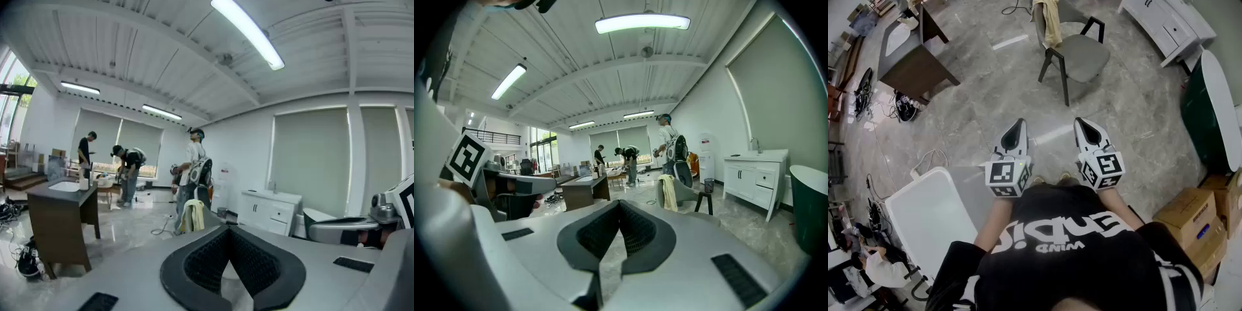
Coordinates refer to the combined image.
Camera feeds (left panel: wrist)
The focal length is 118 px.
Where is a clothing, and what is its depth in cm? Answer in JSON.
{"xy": [195, 214], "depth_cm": 86.5}
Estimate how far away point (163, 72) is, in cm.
181.0
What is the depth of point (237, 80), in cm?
183.9
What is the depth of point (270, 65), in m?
1.215
